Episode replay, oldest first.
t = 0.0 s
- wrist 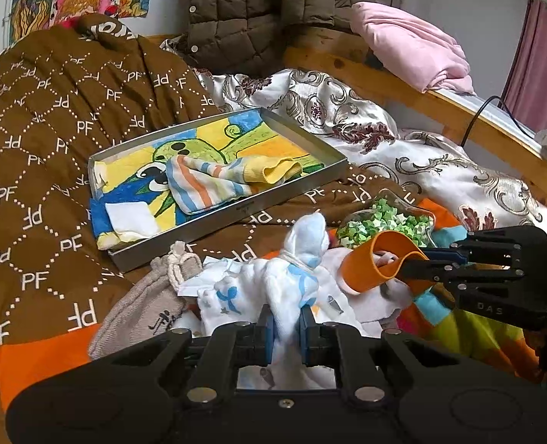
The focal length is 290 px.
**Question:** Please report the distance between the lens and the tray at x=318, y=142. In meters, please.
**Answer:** 0.474

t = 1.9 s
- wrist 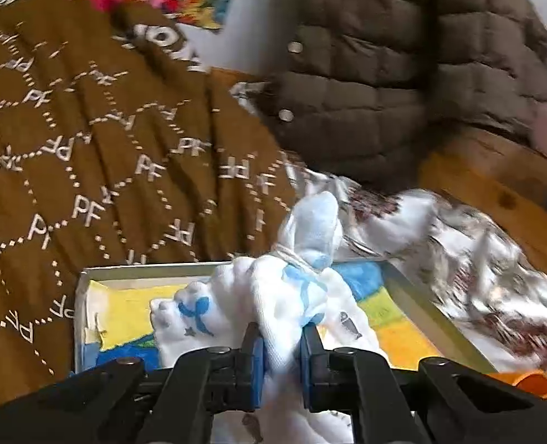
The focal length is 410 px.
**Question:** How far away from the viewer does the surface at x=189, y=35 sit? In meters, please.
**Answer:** 0.924

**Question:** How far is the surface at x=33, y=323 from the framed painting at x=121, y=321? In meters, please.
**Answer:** 0.090

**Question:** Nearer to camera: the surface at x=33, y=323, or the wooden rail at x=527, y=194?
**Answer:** surface at x=33, y=323

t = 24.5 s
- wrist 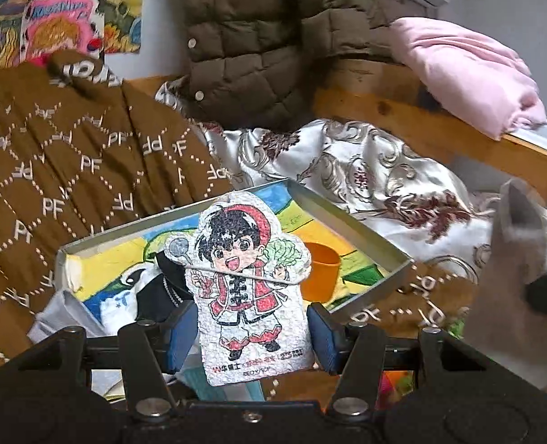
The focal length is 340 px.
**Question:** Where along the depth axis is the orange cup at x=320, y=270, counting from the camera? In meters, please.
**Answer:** 0.311

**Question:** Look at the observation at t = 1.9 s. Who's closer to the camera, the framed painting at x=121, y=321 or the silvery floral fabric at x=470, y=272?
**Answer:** framed painting

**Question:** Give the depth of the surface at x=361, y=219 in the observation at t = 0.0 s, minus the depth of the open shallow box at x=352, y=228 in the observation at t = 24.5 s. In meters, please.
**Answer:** -0.087

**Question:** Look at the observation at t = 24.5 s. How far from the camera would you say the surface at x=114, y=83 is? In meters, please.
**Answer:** 0.536

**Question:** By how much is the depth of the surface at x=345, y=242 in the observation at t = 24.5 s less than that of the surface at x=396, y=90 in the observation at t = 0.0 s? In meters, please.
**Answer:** 0.112

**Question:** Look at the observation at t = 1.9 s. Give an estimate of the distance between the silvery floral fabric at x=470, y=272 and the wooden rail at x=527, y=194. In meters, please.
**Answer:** 0.165

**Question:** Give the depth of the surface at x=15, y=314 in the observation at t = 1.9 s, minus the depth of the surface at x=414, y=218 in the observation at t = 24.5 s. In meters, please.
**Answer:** -0.167

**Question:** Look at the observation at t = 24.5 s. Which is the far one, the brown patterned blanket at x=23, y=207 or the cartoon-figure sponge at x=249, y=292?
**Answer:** brown patterned blanket

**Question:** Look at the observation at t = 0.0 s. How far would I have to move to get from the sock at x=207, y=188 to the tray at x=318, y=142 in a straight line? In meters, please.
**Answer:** 0.211

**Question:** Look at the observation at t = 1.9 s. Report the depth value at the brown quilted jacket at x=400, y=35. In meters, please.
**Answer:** 0.663

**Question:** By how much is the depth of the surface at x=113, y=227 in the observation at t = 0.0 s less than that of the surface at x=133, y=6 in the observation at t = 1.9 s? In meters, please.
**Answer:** 0.276

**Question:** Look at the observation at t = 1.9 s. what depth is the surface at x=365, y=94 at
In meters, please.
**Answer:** 0.700

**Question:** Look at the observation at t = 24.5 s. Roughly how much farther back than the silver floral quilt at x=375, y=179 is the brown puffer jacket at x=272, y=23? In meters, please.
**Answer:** 0.114

